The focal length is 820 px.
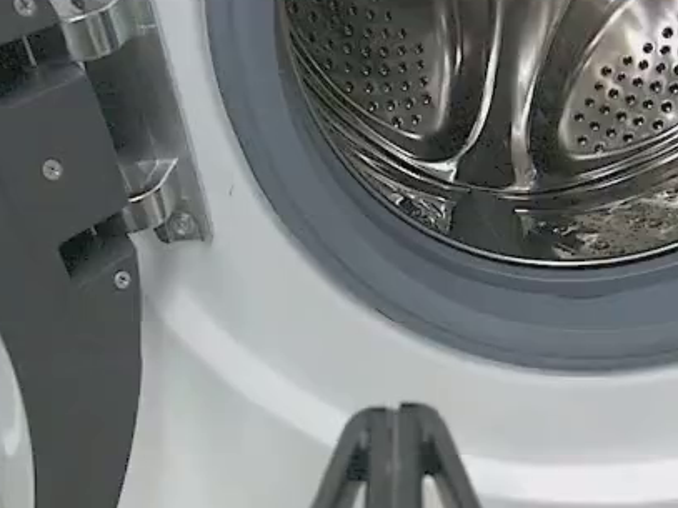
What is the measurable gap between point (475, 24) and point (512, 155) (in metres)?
0.121

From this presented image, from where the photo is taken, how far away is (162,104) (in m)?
0.374

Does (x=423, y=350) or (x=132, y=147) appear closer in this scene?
(x=132, y=147)

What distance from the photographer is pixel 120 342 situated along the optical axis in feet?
1.174

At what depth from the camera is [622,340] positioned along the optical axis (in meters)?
0.410

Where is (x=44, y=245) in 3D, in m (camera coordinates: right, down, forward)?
(-0.113, -0.002, 0.320)

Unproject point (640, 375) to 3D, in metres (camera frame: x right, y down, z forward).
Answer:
(0.159, 0.064, 0.418)

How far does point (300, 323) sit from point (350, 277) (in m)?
0.042

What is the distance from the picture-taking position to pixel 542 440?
445 millimetres

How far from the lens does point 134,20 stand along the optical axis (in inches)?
13.97

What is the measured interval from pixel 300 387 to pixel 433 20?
393 millimetres

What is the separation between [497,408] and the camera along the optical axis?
1.442ft

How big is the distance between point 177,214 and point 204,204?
15 millimetres

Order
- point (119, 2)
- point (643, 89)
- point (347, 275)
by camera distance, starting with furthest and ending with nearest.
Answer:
point (643, 89), point (347, 275), point (119, 2)

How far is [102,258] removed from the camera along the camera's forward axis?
35.0 cm

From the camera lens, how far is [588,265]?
48.0 centimetres

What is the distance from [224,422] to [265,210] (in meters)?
0.125

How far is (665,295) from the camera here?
0.427 metres

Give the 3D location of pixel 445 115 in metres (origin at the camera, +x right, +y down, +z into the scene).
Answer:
(0.096, -0.123, 0.755)

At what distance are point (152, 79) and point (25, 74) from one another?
0.061m

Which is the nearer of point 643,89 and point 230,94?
point 230,94

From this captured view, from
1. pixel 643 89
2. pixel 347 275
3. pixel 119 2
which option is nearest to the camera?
pixel 119 2
